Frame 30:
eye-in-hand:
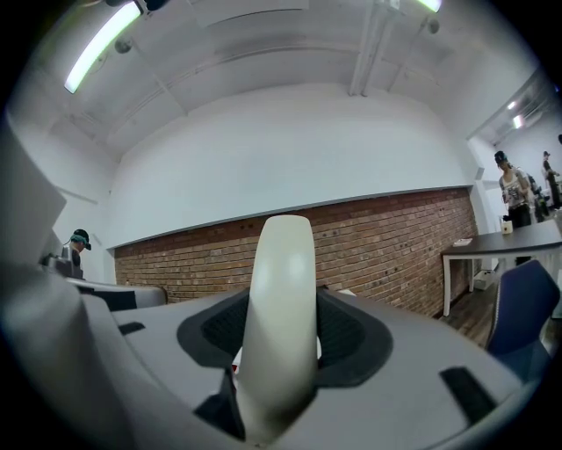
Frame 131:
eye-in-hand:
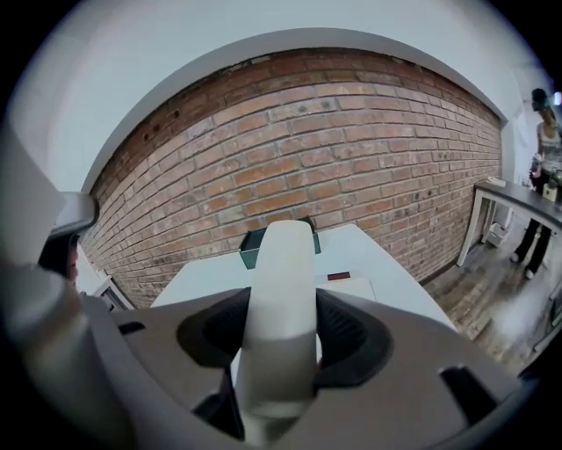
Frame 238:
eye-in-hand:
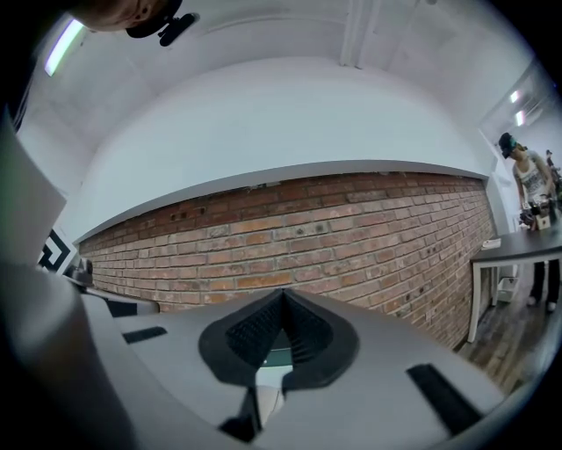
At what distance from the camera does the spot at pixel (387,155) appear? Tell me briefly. Around 48.2cm.
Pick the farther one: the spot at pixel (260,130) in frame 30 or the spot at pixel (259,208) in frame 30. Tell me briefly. That would be the spot at pixel (260,130) in frame 30.
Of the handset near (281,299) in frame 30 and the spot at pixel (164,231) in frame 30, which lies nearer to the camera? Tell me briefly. The handset near (281,299) in frame 30, I think.
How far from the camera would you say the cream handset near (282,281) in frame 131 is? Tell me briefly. Maybe 8.4cm.
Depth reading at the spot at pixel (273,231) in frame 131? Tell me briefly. The depth is 11.5cm.
